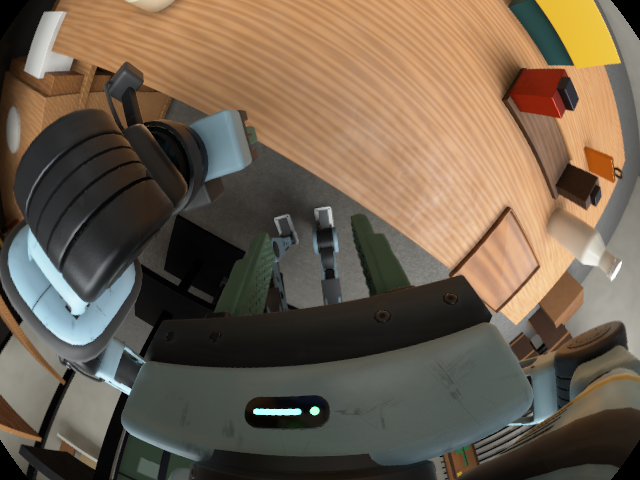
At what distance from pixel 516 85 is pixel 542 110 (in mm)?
81

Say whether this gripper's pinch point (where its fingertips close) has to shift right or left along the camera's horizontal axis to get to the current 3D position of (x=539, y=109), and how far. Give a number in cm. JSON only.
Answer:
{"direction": "right", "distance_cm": 41.3}

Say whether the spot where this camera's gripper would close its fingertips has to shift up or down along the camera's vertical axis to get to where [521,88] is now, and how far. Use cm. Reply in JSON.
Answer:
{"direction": "up", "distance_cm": 29.1}

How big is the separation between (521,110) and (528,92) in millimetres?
63

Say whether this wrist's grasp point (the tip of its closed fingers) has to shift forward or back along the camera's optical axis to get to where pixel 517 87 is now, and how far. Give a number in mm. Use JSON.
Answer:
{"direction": "forward", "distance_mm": 100}

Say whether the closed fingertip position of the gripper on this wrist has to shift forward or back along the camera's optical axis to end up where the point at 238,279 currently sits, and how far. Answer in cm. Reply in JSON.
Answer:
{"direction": "back", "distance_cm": 4.5}

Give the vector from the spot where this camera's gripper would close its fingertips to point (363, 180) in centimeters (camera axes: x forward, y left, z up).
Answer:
(24.2, -8.4, 10.5)

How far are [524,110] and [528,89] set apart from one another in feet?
0.182

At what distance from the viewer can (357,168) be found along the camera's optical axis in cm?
38.3

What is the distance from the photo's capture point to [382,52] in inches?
10.93

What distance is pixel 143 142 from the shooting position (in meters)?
0.096

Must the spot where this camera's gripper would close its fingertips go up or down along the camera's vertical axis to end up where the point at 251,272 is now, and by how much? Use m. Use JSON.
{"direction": "down", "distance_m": 0.019}

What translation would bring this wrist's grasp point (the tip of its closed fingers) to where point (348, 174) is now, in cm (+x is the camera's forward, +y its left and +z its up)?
(23.6, -5.6, 11.4)

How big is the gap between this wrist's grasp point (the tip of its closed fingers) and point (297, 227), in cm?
114.2

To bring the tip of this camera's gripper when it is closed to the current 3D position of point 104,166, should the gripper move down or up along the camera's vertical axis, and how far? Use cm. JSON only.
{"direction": "up", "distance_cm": 2.6}

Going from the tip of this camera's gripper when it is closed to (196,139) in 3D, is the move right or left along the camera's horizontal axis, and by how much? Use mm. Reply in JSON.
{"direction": "left", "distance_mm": 79}

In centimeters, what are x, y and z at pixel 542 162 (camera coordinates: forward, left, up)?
(33.9, -54.2, 18.9)

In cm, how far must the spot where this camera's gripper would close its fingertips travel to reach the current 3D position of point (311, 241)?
118.3

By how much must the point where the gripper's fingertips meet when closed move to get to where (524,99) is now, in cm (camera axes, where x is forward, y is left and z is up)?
(9.2, -39.4, 26.4)

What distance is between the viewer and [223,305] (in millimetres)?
92
